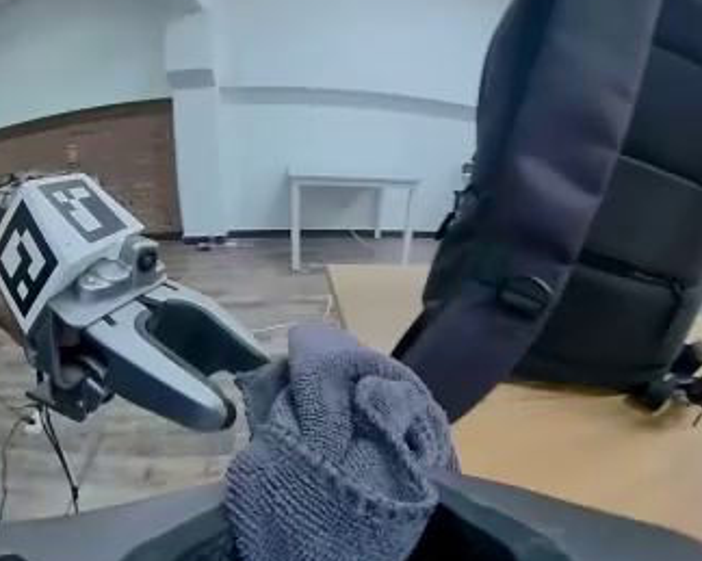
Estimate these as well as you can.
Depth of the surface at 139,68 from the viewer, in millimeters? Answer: About 2451 mm
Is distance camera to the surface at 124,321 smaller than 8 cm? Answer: Nope
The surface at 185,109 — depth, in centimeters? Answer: About 264.1 cm
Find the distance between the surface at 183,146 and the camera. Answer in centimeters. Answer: About 276.2 cm
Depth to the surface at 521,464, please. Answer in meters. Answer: About 0.234 m
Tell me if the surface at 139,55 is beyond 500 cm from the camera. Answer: Nope
